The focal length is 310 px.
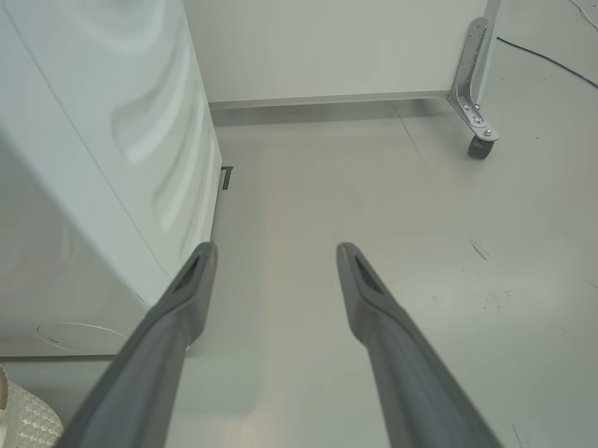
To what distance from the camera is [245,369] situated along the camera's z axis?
400 mm

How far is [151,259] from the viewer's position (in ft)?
0.976

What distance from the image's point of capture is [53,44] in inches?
6.82

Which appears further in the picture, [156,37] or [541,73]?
[541,73]

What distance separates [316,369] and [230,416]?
12.1 centimetres

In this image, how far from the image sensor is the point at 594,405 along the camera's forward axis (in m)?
0.377

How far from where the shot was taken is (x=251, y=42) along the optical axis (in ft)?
2.112

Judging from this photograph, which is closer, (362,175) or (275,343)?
(275,343)

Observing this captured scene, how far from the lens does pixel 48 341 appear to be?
1.091 ft

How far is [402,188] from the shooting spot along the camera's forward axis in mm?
644

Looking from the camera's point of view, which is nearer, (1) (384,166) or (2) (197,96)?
(2) (197,96)

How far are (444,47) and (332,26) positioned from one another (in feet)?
0.819

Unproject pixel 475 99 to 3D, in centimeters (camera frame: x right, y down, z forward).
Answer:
(42.4, -30.2, 77.8)

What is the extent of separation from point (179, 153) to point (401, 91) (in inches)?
23.13

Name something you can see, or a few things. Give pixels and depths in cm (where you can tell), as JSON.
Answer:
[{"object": "washing machine", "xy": [52, 156], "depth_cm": 17.0}, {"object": "caster", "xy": [479, 146], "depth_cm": 67.8}, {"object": "black cable", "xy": [582, 74]}]

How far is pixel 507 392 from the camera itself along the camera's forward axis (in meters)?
0.389

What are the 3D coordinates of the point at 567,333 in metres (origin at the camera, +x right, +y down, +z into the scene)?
(0.360, 0.148, 0.439)

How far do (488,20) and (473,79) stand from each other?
12.8 cm
